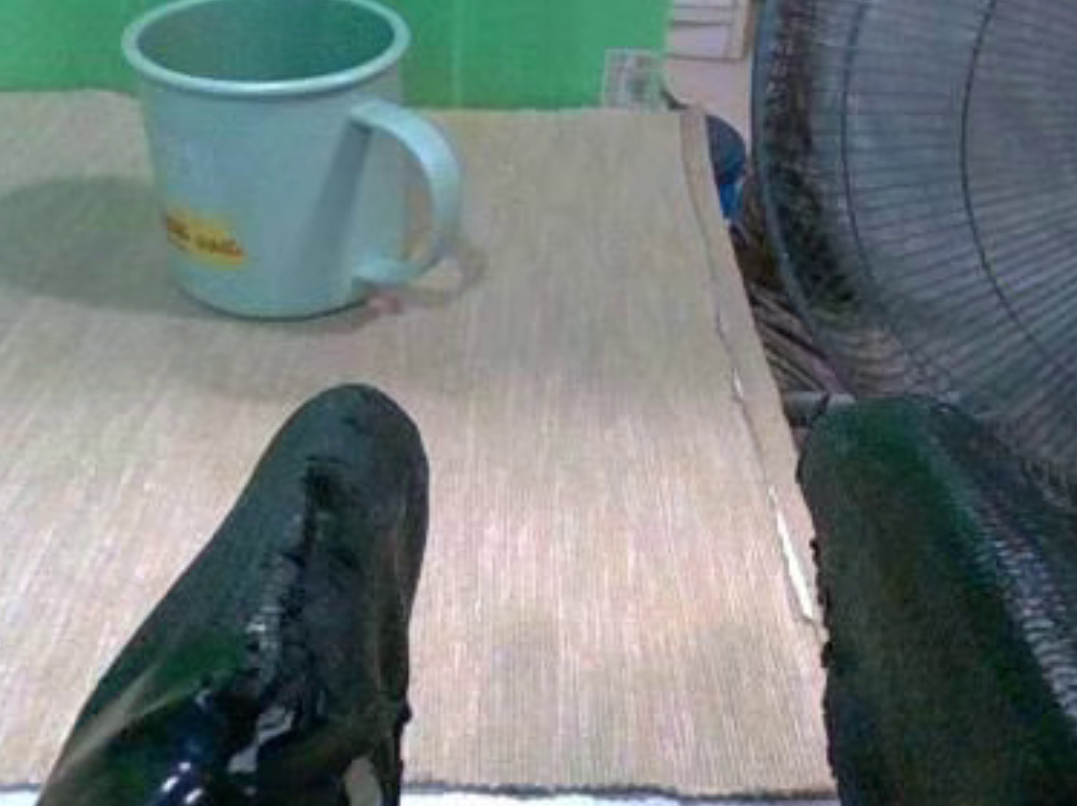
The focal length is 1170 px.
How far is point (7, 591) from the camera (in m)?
0.260
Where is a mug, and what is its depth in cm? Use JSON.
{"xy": [289, 154], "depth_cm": 31.9}
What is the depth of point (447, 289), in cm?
37.2
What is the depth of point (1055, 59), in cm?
48.2
